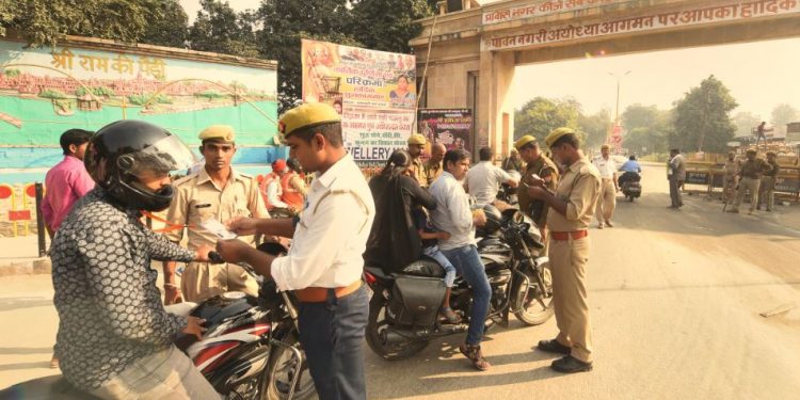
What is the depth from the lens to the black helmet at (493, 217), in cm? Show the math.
Opposite edges: (491, 204), (492, 233)
Physical size across the line of sight ≈ 28.3 cm
Size in pixels = √((492 - 491)² + (233 - 204)²) = 29 px
Focal length ≈ 450 px
Distance from the camera = focal length × physical size / size in pixels = 450 × 28.3 / 29 = 439.1 cm
